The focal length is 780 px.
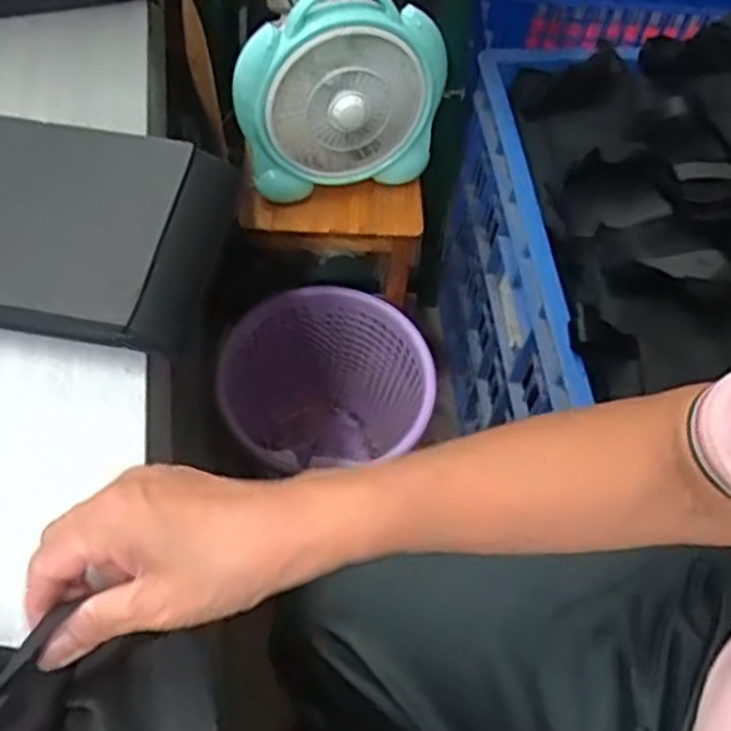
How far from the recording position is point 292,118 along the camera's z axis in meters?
0.870

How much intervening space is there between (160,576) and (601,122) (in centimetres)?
78.6

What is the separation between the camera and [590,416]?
39.7 cm

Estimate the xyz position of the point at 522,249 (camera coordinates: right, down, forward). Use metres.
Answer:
(0.181, -0.135, 0.902)

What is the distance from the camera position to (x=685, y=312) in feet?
2.550

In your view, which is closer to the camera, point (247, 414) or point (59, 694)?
point (59, 694)

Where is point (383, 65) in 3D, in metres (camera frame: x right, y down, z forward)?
(0.020, -0.334, 0.844)

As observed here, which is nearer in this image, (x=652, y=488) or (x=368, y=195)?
(x=652, y=488)

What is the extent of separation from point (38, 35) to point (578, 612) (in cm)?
59.1

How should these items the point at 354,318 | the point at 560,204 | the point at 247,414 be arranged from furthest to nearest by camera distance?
the point at 247,414 → the point at 354,318 → the point at 560,204

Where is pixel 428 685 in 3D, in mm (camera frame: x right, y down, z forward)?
(40, 204, 518)

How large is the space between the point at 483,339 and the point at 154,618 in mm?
840

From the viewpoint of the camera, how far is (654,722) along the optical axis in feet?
1.522

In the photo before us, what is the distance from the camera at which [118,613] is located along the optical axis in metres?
0.335

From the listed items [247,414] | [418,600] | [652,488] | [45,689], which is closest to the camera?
[45,689]

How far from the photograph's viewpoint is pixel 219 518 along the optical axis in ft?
1.102

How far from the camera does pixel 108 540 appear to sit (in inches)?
12.96

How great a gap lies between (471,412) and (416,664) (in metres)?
0.707

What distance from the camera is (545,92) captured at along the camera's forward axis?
918 millimetres

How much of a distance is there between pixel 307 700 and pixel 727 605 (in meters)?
0.297

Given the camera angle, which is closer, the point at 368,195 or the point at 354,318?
the point at 368,195

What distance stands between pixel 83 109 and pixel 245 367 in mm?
542

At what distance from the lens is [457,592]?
0.509m
